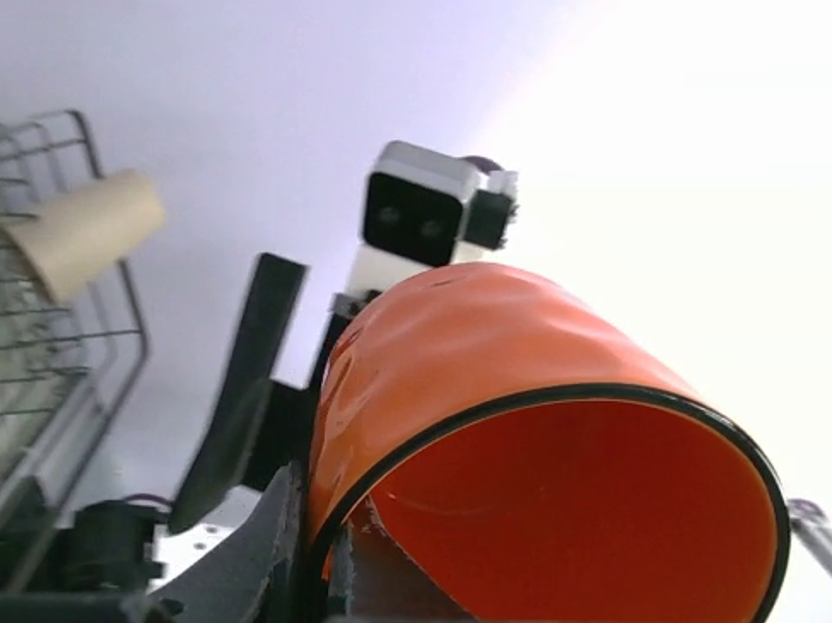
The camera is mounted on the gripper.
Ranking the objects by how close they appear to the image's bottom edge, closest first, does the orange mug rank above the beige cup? yes
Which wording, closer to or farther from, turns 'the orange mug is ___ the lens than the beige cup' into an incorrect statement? farther from
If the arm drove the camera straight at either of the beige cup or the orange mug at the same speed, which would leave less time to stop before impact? the orange mug
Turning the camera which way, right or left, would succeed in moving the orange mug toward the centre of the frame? right
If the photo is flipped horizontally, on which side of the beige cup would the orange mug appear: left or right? left
